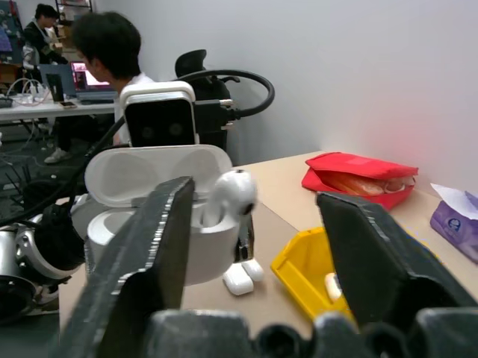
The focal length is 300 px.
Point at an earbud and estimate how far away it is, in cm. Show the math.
Position in the image: (233, 197)
Endpoints: (222, 175), (232, 215)
Size in pixels = sqrt((232 - 222)**2 + (215 - 175)**2) = 41 px
Actual size ~ 1.6 cm
Distance = focal length * actual size / size in pixels = 300 * 1.6 / 41 = 11.7 cm
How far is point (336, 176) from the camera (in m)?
0.662
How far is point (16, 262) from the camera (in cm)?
27.0
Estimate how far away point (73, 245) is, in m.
0.270
